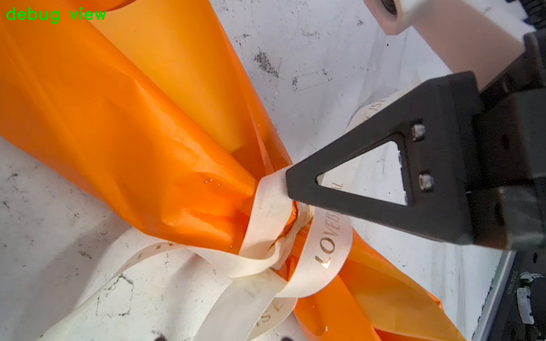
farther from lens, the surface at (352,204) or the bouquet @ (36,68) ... The surface at (352,204).
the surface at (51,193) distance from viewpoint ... 16.6 cm.
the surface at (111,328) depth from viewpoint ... 16.6 cm.
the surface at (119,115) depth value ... 13.1 cm.
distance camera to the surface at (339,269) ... 18.1 cm.
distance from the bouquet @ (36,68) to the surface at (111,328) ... 13.6 cm.
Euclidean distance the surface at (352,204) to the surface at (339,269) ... 4.6 cm.
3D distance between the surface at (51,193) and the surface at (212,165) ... 10.3 cm.
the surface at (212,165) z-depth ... 15.5 cm.
